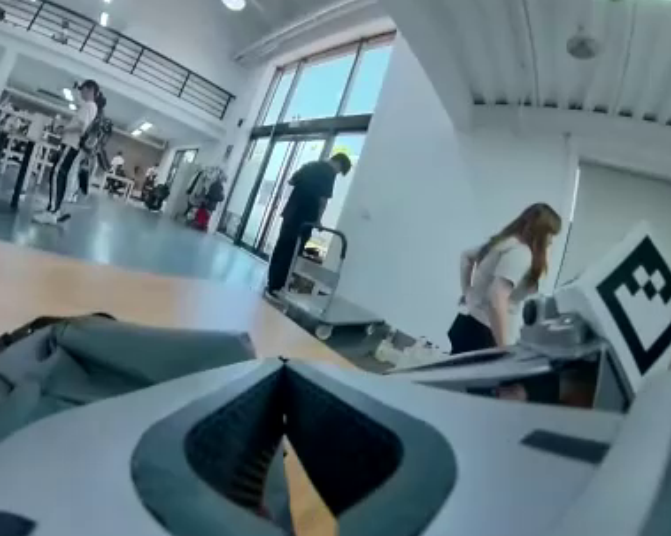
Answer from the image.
Of the spot at (333, 71) and the spot at (269, 395), the one farther from the camera is the spot at (333, 71).
Between the spot at (211, 202) and the spot at (443, 269), the object deeper in the scene is the spot at (211, 202).
In camera coordinates, the spot at (409, 278) has a depth of 2.80m.
The range from the camera to the spot at (516, 204) is 2.31m.
